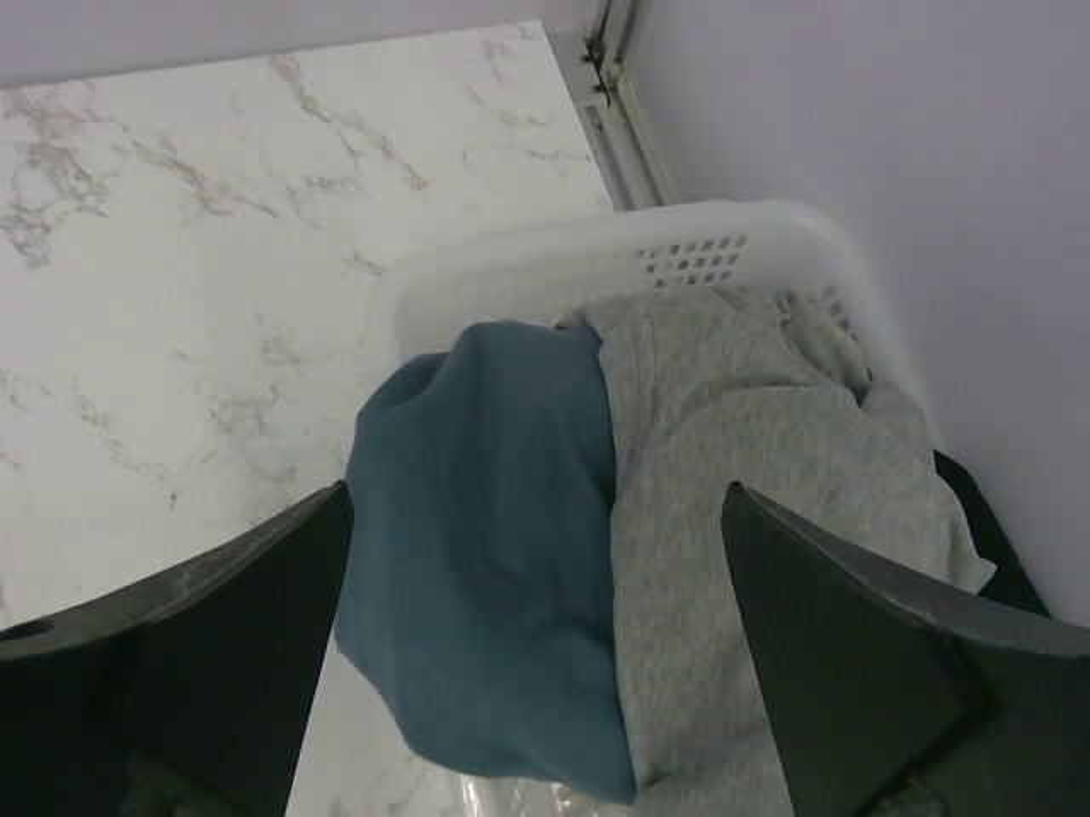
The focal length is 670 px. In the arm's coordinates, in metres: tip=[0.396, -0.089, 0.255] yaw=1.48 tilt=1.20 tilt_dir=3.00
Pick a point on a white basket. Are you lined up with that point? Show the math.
White basket: pixel (528, 276)
Going straight down, the gripper lands at: (495, 563)
Offset right in the image ~ 0.016 m
Offset up in the image ~ 0.144 m
Image right, in the arm's axes = (cos(yaw), sin(yaw)) = (cos(1.48), sin(1.48)) = (0.091, 0.996)
Image up, in the arm's axes = (-sin(yaw), cos(yaw)) = (-0.996, 0.091)
Move = offset right * image right + offset up * image up = 0.016 * (0.091, 0.996) + 0.144 * (-0.996, 0.091) = (-0.142, 0.029) m
New position = tip + move = (0.396, -0.089) + (-0.142, 0.029) = (0.254, -0.060) m
Length of the move = sqrt((-0.142)**2 + 0.029**2) = 0.145 m
Lined up (within 0.02 m)? 0.145 >= 0.02, so no
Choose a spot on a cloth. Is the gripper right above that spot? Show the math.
Cloth: pixel (474, 613)
Going straight down, the gripper lands at: (495, 563)
Offset right in the image ~ -0.008 m
Offset up in the image ~ -0.020 m
Image right, in the arm's axes = (cos(yaw), sin(yaw)) = (cos(1.48), sin(1.48)) = (0.091, 0.996)
Image up, in the arm's axes = (-sin(yaw), cos(yaw)) = (-0.996, 0.091)
Move = offset right * image right + offset up * image up = -0.008 * (0.091, 0.996) + (-0.020) * (-0.996, 0.091) = (0.019, -0.010) m
New position = tip + move = (0.396, -0.089) + (0.019, -0.010) = (0.415, -0.099) m
Length of the move = sqrt(0.019**2 + (-0.010)**2) = 0.021 m
Lined up (within 0.02 m)? 0.021 >= 0.02, so no
